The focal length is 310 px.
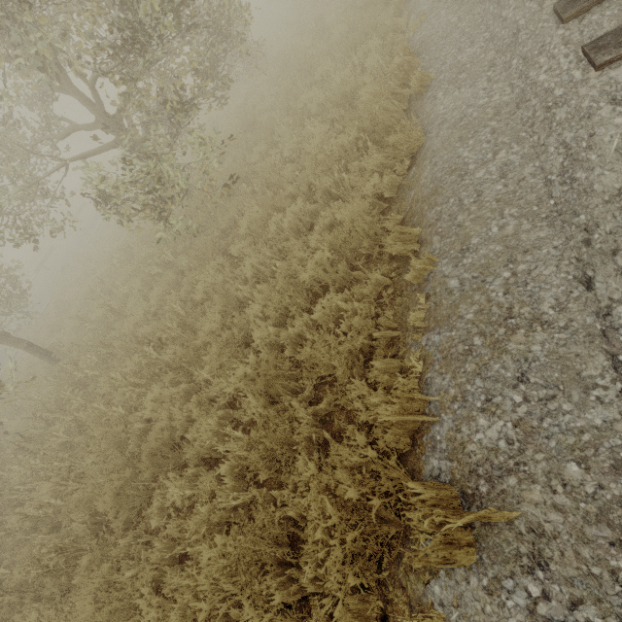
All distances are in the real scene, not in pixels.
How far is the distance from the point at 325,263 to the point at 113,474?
4252mm

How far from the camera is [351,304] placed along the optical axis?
3.75 meters

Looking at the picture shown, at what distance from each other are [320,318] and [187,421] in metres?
2.57

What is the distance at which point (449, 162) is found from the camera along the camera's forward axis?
11.5 ft

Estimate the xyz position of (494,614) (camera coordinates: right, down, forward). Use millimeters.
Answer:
(992, 1645, 1685)

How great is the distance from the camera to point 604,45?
2750 mm

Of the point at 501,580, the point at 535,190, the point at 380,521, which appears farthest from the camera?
the point at 535,190

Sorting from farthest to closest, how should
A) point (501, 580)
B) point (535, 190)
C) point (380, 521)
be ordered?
point (535, 190)
point (380, 521)
point (501, 580)

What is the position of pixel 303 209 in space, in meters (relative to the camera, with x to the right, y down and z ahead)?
(-0.13, -1.77, 5.41)

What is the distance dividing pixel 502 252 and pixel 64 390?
9.02 meters

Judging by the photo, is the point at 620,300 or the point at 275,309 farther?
the point at 275,309

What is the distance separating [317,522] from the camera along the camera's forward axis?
2.41 metres

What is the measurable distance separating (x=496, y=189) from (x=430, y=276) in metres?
1.01

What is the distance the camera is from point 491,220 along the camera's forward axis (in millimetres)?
2830

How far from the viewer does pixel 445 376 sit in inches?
98.5

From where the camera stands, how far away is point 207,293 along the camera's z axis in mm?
6215

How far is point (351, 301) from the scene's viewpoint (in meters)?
3.75

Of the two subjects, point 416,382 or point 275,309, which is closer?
point 416,382

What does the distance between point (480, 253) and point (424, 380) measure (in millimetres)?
1227

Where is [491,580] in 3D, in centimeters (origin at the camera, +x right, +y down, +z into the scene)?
(102, 152, 175)

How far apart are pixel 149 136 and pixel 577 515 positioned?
856 centimetres

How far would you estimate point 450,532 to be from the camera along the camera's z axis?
1.92m
